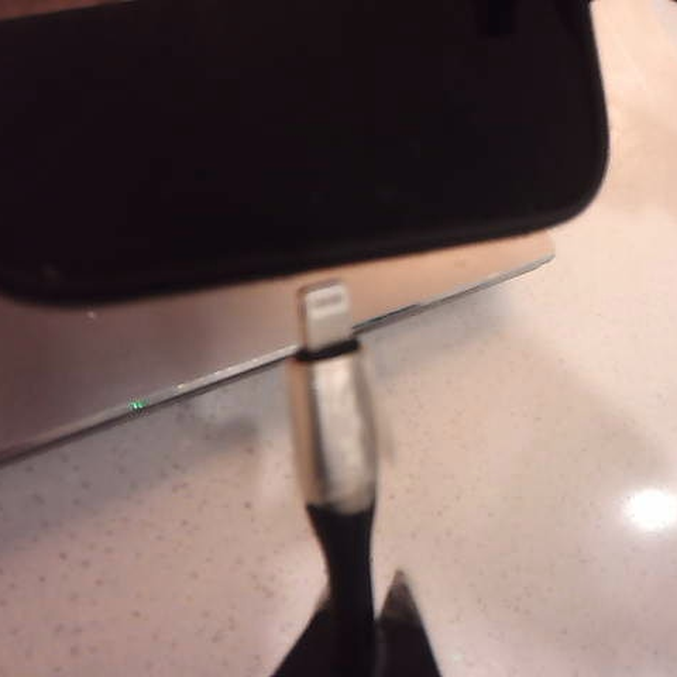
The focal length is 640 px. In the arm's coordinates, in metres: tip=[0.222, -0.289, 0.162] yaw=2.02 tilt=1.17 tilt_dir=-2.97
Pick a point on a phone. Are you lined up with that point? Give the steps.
Phone: pixel (281, 127)
Going straight down, the gripper lands at: (201, 654)
Gap right in the picture ≈ -0.038 m, after correcting for the viewing angle (in raw pixels, the point is right of the landing spot)
Gap up in the picture ≈ 0.033 m
Picture right, in the arm's axes = (cos(yaw), sin(yaw)) = (cos(2.02), sin(2.02)) = (-0.434, 0.901)
Picture up, in the arm's axes = (-sin(yaw), cos(yaw)) = (-0.901, -0.434)
Move = gap right × picture right + gap up × picture up = -0.038 × (-0.434, 0.901) + 0.033 × (-0.901, -0.434) = (-0.013, -0.049) m
Target = tip + move = (0.222, -0.289) + (-0.013, -0.049) = (0.209, -0.338) m
Length of the move = √((-0.013)² + (-0.049)²) = 0.051 m
Lined up (within 0.02 m)? 0.051 ≥ 0.02, so no
